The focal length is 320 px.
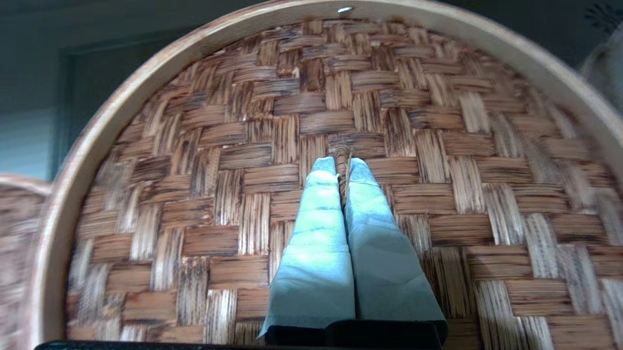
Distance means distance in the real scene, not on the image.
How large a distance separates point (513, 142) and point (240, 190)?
0.142m

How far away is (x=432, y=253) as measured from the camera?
0.463ft

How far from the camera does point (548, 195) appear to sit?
0.487 feet

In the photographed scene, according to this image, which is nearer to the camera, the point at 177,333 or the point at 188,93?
the point at 177,333

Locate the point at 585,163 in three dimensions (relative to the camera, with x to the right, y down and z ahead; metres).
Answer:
(0.133, -0.007, 0.153)

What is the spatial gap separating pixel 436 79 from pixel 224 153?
125 mm

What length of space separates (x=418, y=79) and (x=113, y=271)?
0.188 m

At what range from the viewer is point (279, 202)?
0.512ft

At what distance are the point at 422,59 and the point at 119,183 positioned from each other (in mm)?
185

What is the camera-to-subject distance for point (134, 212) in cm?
16.3

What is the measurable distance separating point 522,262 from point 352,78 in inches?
4.96

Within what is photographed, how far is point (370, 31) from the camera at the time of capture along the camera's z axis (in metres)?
0.200

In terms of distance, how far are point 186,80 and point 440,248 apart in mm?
175

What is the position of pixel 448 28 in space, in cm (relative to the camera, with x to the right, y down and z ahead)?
(8.2, -9.0, 18.9)

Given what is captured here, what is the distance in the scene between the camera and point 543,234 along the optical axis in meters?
0.141

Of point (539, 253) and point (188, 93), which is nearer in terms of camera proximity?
point (539, 253)

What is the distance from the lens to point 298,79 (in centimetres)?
18.7

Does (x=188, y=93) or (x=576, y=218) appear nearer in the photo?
(x=576, y=218)

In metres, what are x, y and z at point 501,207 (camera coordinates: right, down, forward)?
(0.089, 0.014, 0.147)

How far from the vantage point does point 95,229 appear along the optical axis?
0.529 ft

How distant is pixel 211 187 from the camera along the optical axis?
0.538ft
